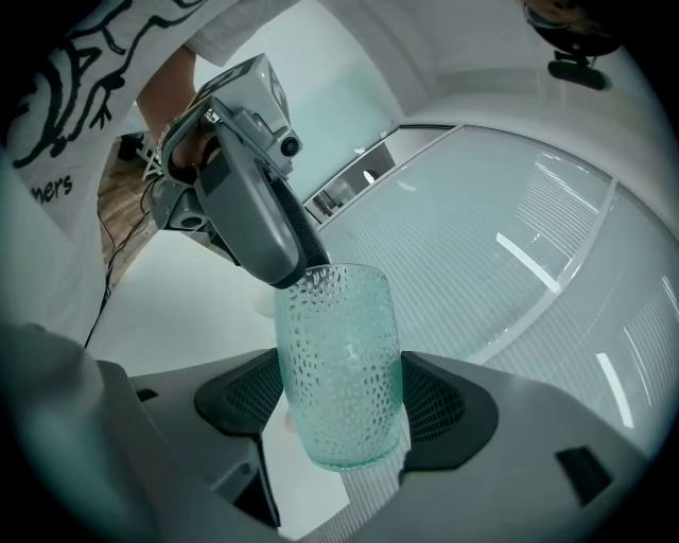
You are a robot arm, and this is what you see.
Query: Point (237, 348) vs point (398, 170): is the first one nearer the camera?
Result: yes
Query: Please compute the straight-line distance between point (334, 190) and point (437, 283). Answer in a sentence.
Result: They're about 1762 millimetres apart.
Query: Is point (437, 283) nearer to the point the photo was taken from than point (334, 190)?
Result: yes
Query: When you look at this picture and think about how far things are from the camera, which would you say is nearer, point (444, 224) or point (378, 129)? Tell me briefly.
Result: Point (444, 224), I think.
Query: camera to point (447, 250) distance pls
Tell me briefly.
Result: Maybe 540 millimetres.
